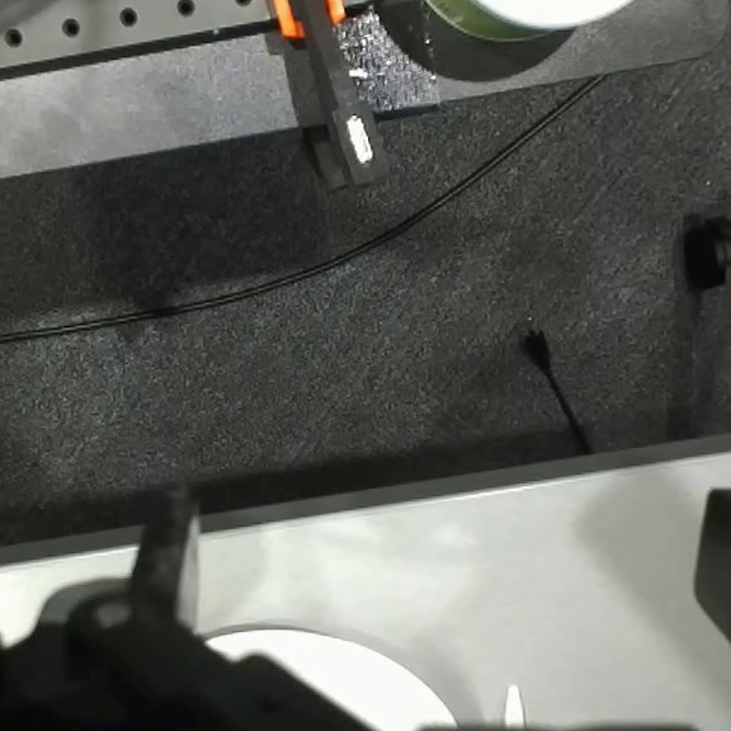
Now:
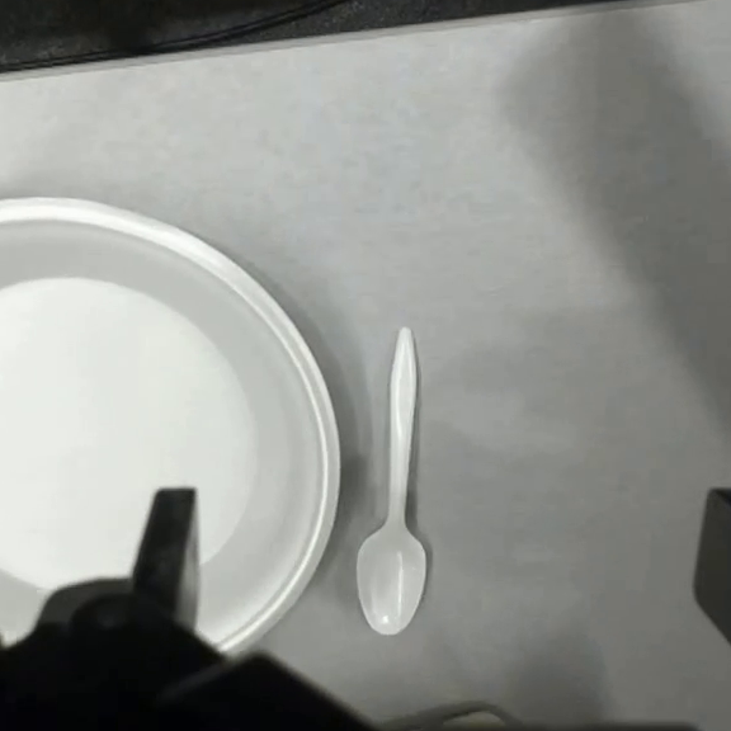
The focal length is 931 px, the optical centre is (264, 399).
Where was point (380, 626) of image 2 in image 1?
out of view
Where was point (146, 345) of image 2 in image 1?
hidden
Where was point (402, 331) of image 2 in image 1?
[514, 688]
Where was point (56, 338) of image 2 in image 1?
hidden
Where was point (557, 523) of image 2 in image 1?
out of view
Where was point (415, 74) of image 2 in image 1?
[516, 517]
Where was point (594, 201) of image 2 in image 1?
[645, 591]
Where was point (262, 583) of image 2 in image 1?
out of view
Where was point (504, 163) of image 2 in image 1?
[580, 570]
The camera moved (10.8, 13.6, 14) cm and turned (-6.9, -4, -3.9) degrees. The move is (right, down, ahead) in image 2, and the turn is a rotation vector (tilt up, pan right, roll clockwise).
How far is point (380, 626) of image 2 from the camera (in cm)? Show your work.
Same point in image 1: out of view, so can't triangulate
Depth by eye ≈ 43.2 cm
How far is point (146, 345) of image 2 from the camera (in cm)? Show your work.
Same point in image 1: hidden, so can't triangulate
Depth by eye ≈ 38.8 cm
